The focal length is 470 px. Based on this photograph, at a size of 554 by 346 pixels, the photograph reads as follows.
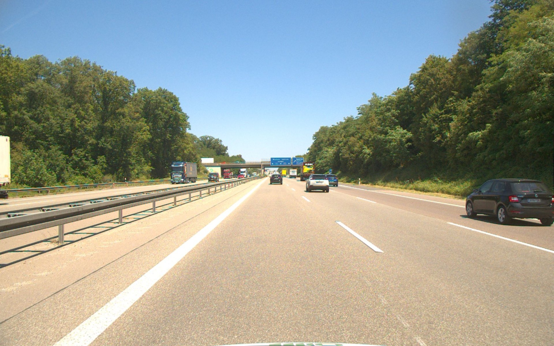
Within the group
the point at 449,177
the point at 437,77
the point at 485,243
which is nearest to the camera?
the point at 485,243

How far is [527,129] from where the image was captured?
3183cm

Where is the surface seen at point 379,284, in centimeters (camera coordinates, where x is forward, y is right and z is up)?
(657, 138, -153)

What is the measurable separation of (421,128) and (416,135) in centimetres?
732

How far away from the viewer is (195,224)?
14.0 metres

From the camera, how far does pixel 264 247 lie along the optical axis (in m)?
9.67

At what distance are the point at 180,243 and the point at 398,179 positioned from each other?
5324 cm

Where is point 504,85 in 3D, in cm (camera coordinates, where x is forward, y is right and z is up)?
(3911, 1873, 677)

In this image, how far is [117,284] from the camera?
6.40 m

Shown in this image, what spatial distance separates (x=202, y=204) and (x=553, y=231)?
14896 millimetres

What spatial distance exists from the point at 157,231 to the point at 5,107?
73.1 metres

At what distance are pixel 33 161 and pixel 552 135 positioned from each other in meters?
58.3

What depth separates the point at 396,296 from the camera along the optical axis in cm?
590

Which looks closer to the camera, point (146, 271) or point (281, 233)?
point (146, 271)

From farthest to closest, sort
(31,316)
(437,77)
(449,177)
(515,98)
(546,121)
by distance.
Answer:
(437,77), (449,177), (515,98), (546,121), (31,316)

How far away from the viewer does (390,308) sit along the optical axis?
5287 mm

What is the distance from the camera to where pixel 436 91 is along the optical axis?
57515 millimetres

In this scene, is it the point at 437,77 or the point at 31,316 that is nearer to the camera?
the point at 31,316

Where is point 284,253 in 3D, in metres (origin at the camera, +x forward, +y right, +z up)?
(8.97, 0.06, -1.53)

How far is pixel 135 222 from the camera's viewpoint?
14.2 m

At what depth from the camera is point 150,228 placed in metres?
12.8

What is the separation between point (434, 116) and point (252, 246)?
46129mm

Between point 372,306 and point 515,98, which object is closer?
point 372,306
